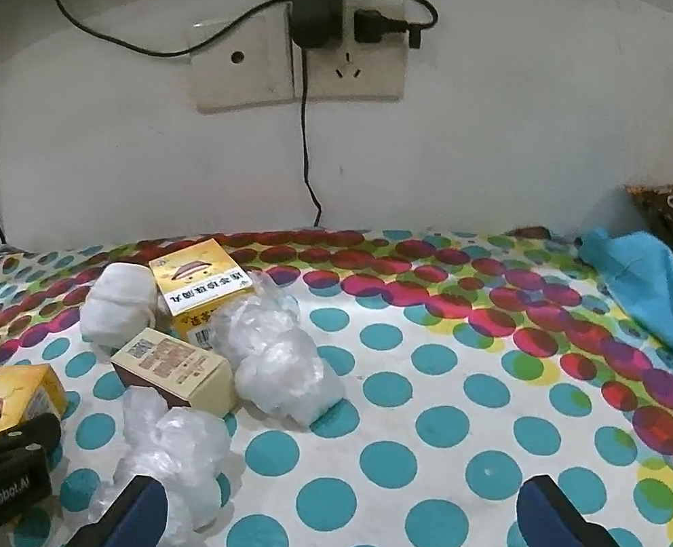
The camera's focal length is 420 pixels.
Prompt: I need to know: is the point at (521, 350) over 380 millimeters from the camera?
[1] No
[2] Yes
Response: 1

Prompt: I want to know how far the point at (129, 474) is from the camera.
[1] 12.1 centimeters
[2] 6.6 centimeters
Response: 1

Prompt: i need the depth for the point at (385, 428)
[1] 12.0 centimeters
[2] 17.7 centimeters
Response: 2

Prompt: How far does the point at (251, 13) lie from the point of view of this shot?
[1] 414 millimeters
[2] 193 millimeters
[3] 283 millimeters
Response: 3

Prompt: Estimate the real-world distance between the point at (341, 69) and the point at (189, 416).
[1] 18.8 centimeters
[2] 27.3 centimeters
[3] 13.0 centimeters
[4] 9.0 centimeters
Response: 2

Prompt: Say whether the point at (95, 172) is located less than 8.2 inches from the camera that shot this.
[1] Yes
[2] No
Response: 2

